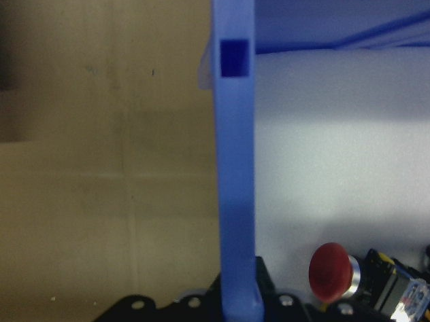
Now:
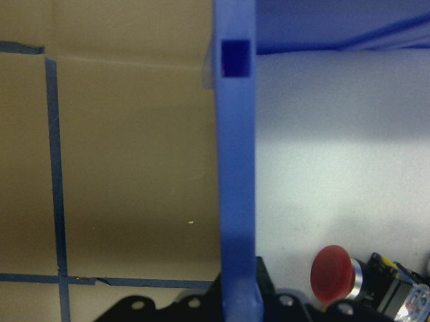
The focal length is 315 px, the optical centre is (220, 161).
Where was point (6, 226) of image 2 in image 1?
out of view
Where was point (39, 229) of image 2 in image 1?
out of view
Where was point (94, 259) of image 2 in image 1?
out of view
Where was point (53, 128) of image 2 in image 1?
out of view
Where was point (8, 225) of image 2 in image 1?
out of view
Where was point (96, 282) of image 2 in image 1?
out of view
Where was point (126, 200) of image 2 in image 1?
out of view
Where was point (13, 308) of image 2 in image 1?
out of view
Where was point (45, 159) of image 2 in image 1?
out of view
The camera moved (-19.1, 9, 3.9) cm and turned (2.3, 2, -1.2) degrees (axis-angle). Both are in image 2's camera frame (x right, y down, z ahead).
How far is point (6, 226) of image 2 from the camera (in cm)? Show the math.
Match in image 1: out of view, so can't triangulate
Depth by eye ≈ 32.4 cm
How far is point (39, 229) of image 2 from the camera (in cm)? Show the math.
Match in image 1: out of view, so can't triangulate
Depth by eye ≈ 32.7 cm
